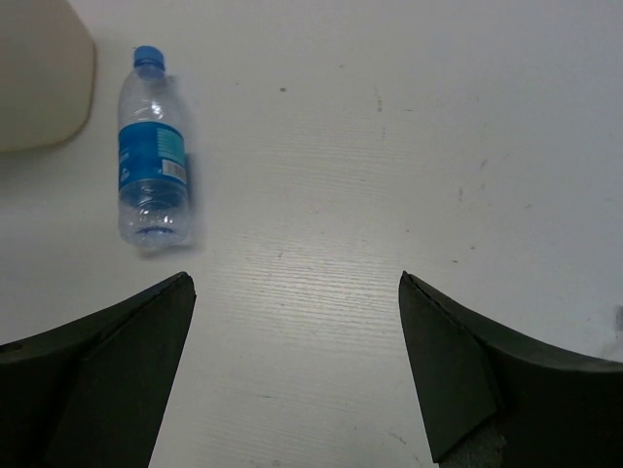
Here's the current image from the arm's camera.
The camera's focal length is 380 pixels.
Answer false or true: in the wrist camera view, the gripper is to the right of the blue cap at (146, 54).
True.

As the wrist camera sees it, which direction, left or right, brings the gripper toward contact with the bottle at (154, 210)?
Left.

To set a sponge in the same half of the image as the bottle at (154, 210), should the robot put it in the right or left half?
Left.

